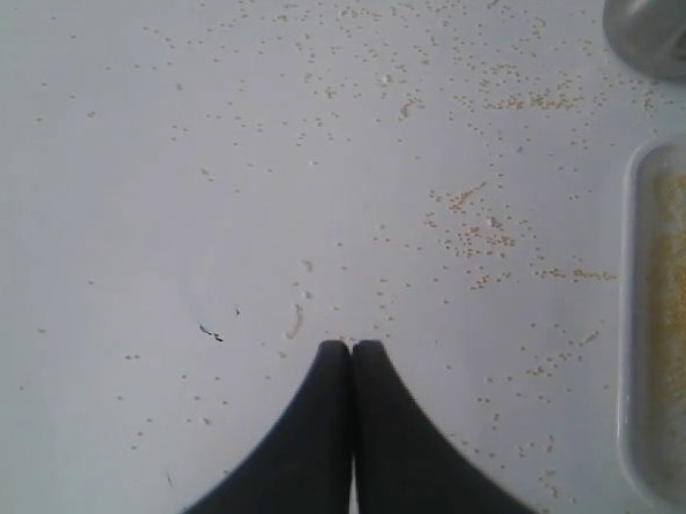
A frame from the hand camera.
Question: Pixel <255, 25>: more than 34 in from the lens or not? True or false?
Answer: false

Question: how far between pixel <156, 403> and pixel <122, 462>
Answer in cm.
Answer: Estimated: 3.0 cm.

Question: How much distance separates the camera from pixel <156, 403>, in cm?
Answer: Somewhere near 28.8 cm.

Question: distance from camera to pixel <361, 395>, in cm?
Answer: 9.3 cm.

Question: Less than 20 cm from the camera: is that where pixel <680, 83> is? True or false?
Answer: false

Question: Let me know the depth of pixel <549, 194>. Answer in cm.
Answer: 31.6 cm, roughly.

